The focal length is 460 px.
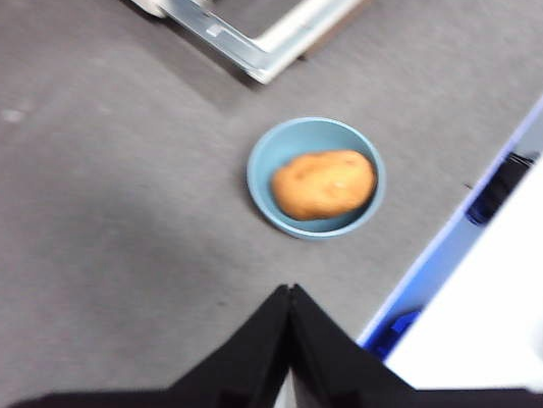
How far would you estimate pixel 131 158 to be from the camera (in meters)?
0.485

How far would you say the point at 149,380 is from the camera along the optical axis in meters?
0.393

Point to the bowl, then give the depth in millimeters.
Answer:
(296,137), 447 millimeters

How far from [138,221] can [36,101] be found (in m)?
0.191

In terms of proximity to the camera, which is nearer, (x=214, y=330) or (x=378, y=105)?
(x=214, y=330)

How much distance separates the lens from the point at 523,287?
0.412 metres

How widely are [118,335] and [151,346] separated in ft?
0.102

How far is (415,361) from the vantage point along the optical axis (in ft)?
1.282

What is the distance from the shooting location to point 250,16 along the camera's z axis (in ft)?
1.842

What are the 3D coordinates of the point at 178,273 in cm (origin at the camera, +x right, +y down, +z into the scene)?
(-8.6, 6.5, 43.2)

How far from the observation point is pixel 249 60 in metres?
0.473

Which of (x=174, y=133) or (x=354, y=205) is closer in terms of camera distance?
(x=354, y=205)

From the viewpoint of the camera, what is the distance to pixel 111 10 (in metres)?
0.570

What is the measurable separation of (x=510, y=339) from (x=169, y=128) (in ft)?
1.271

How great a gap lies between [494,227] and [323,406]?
414 mm

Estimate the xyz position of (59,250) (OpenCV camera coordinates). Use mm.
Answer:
(-199, 44, 445)

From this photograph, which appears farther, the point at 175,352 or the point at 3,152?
the point at 3,152

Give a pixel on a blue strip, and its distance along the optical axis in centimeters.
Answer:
(449, 253), 43.4 centimeters

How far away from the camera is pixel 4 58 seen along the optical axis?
0.543 m
